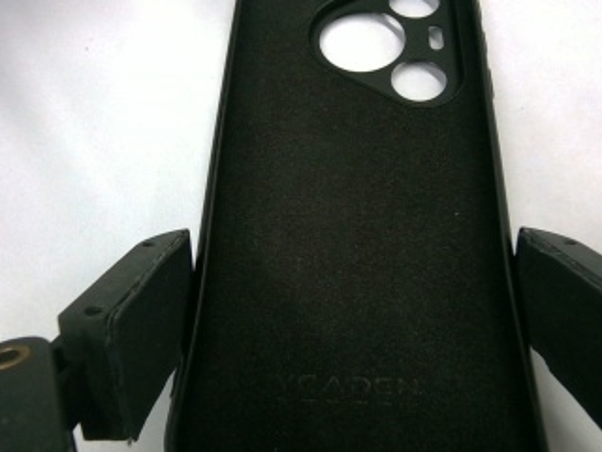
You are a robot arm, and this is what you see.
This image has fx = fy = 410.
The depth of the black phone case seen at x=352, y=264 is 0.090 m.
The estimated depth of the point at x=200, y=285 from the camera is 0.090 m.
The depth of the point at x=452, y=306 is 0.084 m.
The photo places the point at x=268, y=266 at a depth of 0.091 m.
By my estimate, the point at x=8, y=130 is 0.132 m from the camera.
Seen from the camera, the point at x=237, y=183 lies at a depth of 0.101 m.
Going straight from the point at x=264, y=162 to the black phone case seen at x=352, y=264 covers 0.035 m.
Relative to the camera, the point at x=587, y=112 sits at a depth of 0.122 m.
